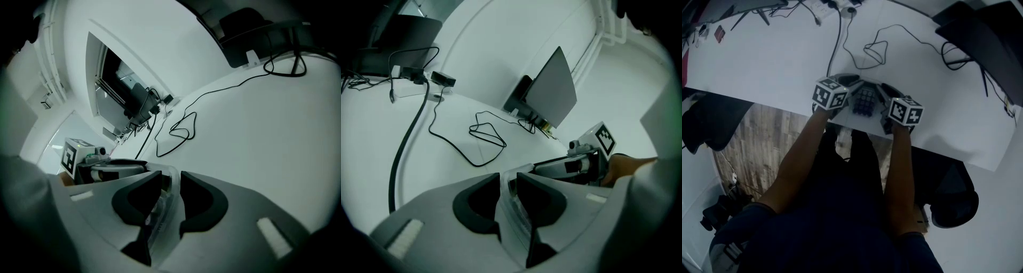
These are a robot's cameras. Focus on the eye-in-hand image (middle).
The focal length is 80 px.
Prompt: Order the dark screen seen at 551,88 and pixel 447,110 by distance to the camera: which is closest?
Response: pixel 447,110

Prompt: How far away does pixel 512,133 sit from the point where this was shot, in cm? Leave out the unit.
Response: 30.5

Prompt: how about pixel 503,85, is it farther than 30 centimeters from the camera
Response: Yes.

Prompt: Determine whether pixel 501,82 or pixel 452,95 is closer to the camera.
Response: pixel 452,95

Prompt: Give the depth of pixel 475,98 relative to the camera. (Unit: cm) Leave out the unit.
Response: 41.5

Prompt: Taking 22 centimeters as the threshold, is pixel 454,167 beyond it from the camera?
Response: No.

